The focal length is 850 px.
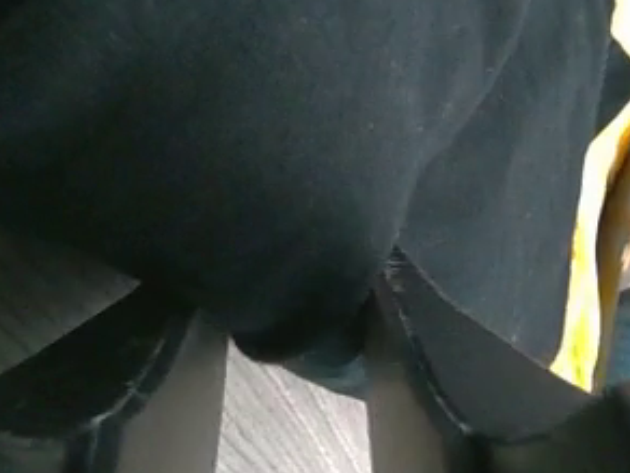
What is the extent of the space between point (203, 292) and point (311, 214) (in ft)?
0.058

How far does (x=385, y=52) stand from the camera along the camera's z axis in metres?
0.101

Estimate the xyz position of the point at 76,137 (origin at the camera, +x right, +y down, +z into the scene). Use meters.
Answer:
(-0.023, -0.010, 0.082)

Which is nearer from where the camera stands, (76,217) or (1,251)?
(76,217)

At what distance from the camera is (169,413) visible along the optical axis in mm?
83

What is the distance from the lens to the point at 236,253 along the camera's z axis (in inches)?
4.02

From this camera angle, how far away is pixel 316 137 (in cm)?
9.5

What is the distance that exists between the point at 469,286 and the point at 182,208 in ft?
0.353

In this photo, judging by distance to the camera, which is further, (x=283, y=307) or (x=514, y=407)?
(x=283, y=307)

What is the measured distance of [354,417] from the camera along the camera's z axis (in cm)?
24.4

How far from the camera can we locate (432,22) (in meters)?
0.115

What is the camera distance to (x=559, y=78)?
0.698 feet

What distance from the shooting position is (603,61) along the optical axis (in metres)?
0.252

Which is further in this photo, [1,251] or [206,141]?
[1,251]

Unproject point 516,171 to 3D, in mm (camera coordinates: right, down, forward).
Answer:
(47, -15, 197)

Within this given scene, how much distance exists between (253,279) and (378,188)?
19 mm

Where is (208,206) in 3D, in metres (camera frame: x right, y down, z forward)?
(-0.012, -0.003, 0.094)

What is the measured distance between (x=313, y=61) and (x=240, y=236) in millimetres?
23

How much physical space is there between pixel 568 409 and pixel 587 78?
0.180m

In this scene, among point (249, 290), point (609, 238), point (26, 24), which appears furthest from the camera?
point (609, 238)

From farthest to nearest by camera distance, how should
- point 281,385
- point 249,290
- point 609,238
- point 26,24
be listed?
point 609,238, point 281,385, point 249,290, point 26,24

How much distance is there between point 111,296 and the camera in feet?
0.461
